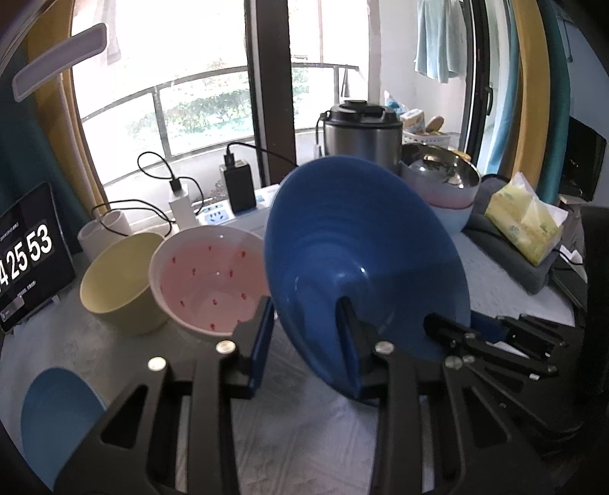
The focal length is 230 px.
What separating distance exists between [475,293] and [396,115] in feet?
0.702

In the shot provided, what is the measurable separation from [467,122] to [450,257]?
900 millimetres

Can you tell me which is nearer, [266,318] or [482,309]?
[266,318]

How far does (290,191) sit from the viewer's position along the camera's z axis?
5.62 inches

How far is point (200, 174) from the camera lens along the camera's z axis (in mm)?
1581

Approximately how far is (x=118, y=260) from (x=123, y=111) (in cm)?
174.8

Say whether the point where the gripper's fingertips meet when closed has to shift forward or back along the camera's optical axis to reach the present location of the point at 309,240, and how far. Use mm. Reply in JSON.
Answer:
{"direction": "forward", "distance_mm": 49}

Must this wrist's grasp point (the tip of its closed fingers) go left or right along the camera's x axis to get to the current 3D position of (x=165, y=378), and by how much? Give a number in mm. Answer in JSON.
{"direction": "left", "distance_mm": 46}

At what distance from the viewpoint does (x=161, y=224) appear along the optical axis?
335 mm

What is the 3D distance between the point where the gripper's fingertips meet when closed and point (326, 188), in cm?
8.9

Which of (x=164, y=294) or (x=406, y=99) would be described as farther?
(x=406, y=99)

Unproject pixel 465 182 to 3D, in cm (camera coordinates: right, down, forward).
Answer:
(21.2, -8.3, 24.2)

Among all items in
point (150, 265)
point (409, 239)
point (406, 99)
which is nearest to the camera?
point (150, 265)

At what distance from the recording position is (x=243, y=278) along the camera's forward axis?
0.234 metres

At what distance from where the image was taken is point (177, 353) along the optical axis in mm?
181

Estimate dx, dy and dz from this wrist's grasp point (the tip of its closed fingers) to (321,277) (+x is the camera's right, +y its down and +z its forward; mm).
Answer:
(14, -10, 51)

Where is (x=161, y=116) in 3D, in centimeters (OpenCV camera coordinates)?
(-104.4, -96.0, 130.1)

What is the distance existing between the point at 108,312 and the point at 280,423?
0.538 ft

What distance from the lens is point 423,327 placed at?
0.505ft

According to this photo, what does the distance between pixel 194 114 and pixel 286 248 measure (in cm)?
180.5

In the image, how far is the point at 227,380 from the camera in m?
0.068

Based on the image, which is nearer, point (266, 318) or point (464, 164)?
point (266, 318)

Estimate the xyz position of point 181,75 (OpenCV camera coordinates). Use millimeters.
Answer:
(-881, -1237, 1181)

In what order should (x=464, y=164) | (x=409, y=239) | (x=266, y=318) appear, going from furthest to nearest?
(x=464, y=164)
(x=409, y=239)
(x=266, y=318)

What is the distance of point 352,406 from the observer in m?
0.145

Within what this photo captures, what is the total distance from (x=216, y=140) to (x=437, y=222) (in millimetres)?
1851

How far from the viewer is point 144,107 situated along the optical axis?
1193 millimetres
